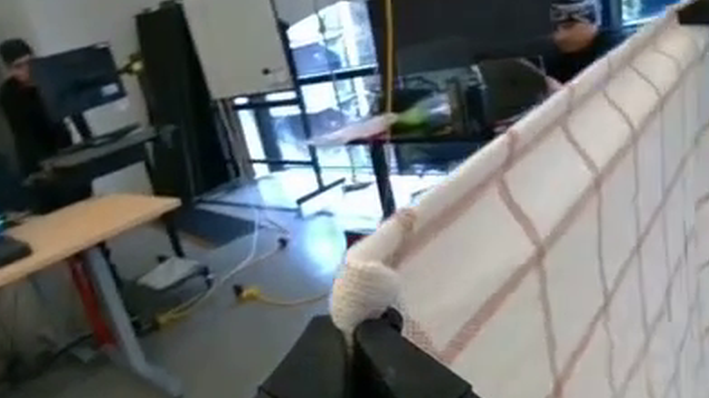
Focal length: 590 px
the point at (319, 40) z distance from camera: 458.9 centimetres
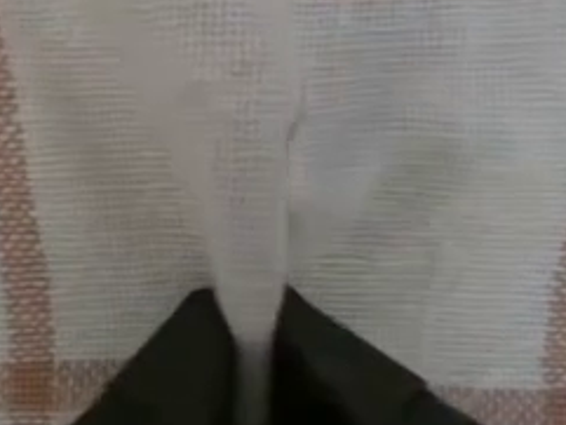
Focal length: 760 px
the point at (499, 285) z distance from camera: 11.2 centimetres
